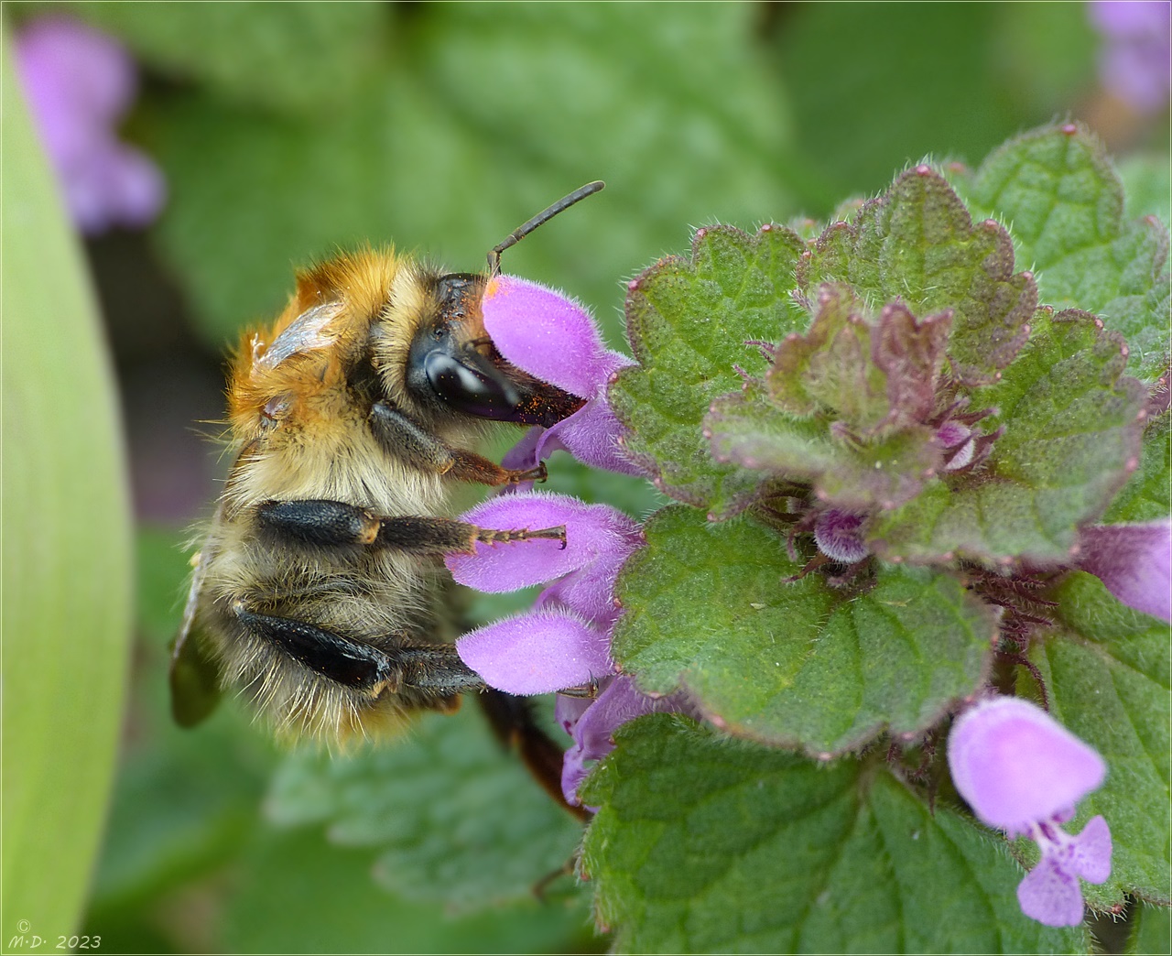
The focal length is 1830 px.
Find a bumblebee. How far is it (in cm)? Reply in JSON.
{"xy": [354, 497], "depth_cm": 5.1}
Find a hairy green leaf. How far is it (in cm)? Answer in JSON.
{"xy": [792, 637], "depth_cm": 4.4}
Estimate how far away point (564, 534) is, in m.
0.047
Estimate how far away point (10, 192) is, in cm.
6.5
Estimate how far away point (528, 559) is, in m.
0.048
